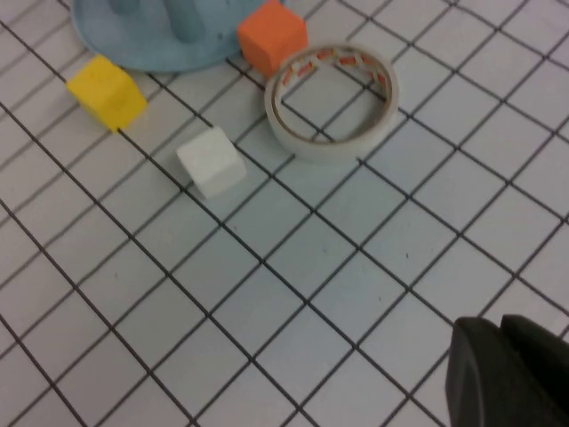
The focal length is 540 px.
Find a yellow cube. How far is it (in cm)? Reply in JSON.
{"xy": [108, 92], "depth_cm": 37.8}
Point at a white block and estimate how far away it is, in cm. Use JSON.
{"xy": [214, 165], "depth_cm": 35.2}
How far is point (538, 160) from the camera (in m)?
0.356
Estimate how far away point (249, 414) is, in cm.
31.3
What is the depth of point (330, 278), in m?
0.340
